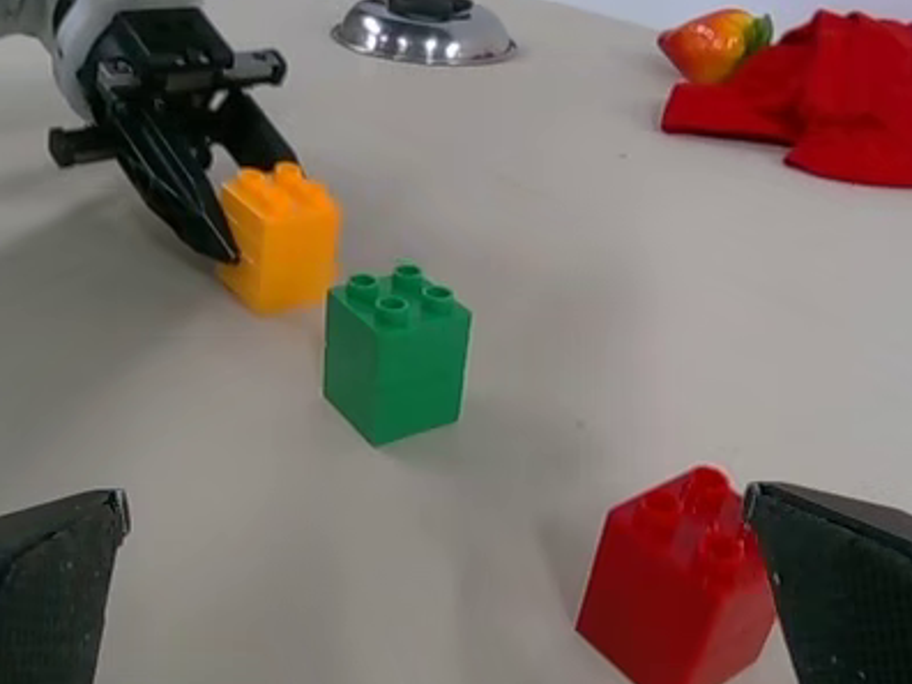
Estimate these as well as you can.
Question: Which lies at a shorter distance from the camera: the green cube at pixel [399, 330] or the red cube at pixel [675, 609]?
Answer: The red cube.

Question: teleop here, will the orange cube at pixel [282, 215] fit between the pads at 23 mm open? (yes/no)
Answer: No.

Question: To grasp the green cube at pixel [399, 330], what opening width is needed?
Answer: 43 mm.

